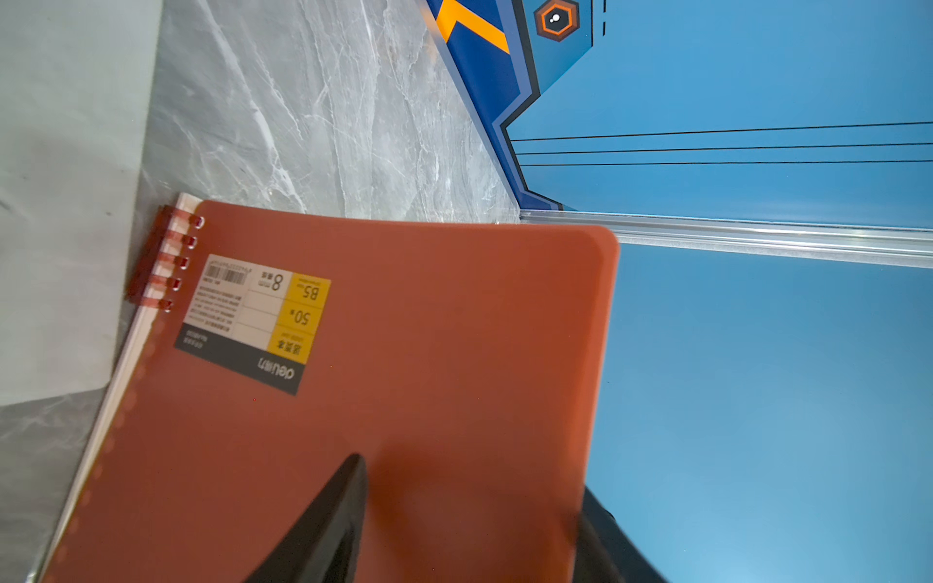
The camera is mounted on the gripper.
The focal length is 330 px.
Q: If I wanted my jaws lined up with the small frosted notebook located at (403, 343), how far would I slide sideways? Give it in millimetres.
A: 16 mm left, approximately.
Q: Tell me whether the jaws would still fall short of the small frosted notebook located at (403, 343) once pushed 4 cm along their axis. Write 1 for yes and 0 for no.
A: 0
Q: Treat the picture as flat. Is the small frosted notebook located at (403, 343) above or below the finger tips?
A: In the picture, the small frosted notebook located at (403, 343) is above the finger tips.
